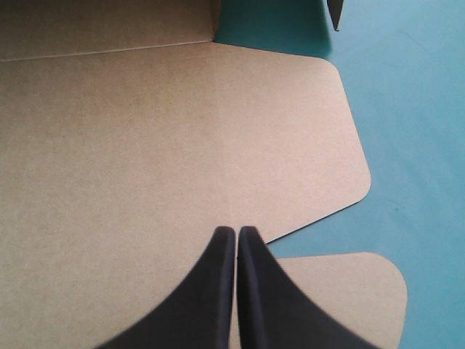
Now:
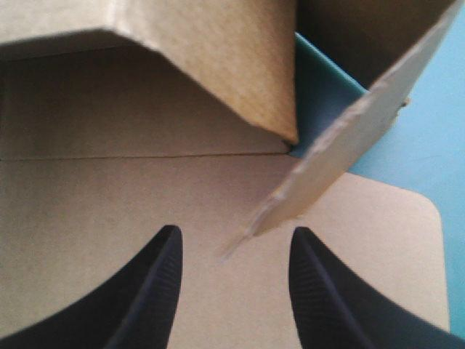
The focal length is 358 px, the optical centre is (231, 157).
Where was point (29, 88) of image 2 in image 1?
out of view
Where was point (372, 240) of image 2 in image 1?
[314, 94]
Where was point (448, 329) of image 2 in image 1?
[387, 153]
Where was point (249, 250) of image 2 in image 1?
[204, 111]
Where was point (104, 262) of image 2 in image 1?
[36, 135]
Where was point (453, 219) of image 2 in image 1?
[374, 75]
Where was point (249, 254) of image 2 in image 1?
[204, 114]
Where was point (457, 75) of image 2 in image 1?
out of view
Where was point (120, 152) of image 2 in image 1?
[67, 39]
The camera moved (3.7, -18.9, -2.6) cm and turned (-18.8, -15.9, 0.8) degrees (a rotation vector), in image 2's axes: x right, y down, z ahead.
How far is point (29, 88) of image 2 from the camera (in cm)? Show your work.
Same point in image 1: out of view, so can't triangulate
Depth by eye ≈ 34.1 cm
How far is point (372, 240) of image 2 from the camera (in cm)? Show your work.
Same point in image 1: (314, 94)
Lens distortion: small
Corrected for the turn = (314, 94) rotated by (18.8, 15.9, -0.8) degrees = (448, -60)
Disparity in y = -60 − 240 = -300 px
Pixels from centre = -60 − 157 = -217 px
Depth = (focal length × move down − pixels from centre × move ahead) ÷ disparity = (358 × (-18.9) − (-217) × (-2.6)) ÷ (-300) = (-6766.2 − 564.2) ÷ (-300) = -7330.4 ÷ (-300) = 24.4 cm
